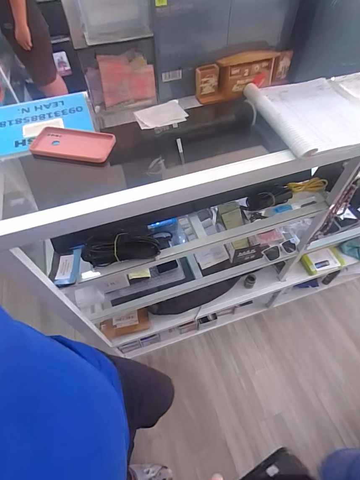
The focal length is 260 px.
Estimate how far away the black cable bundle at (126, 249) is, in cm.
66.1
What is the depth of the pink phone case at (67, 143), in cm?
54.0
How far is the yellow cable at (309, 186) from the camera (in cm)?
77.4
